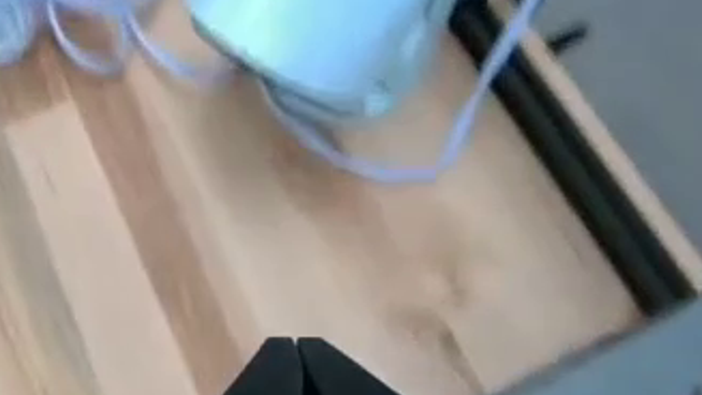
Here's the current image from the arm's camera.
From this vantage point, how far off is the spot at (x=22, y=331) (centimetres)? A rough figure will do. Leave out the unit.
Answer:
34
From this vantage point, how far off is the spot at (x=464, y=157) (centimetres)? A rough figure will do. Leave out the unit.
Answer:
41
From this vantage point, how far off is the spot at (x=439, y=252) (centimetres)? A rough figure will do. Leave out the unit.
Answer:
39
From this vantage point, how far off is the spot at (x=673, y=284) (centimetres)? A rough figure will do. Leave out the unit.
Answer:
38
